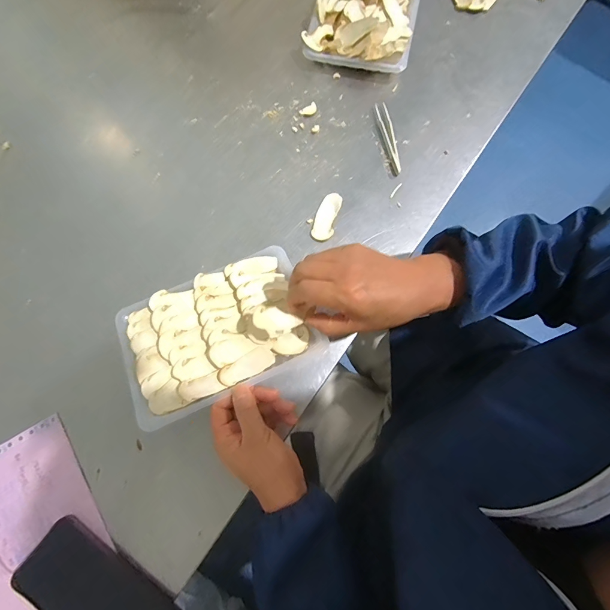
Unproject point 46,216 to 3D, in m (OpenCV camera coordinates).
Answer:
(-0.330, -0.114, 0.435)

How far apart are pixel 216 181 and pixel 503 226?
347 millimetres

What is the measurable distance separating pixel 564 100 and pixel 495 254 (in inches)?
60.94

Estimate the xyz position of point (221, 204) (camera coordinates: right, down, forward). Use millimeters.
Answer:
(-109, -131, 447)

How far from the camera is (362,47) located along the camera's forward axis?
1.504 ft

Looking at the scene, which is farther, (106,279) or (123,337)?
(106,279)

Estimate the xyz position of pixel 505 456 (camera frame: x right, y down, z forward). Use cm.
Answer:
(13.7, 10.4, 23.3)

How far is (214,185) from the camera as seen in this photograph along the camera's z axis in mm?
452

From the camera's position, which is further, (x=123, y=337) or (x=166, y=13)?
(x=166, y=13)

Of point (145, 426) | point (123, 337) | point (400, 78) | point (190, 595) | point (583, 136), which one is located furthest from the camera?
point (583, 136)

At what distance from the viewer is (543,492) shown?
0.199 m

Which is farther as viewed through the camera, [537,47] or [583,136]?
[583,136]

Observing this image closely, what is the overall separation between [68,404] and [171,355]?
0.137 meters

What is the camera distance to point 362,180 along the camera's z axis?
1.498 feet

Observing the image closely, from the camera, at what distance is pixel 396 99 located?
481 millimetres

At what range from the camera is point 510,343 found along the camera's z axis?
18.48 inches

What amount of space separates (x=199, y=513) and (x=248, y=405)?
144 mm

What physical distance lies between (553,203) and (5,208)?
168.3 cm

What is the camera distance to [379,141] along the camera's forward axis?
470mm

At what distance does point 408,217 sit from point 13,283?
0.496 meters

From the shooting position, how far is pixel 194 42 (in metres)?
0.499

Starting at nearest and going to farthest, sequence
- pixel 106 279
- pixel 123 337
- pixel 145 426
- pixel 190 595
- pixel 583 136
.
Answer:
pixel 145 426 → pixel 123 337 → pixel 106 279 → pixel 190 595 → pixel 583 136

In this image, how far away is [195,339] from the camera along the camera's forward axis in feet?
1.204
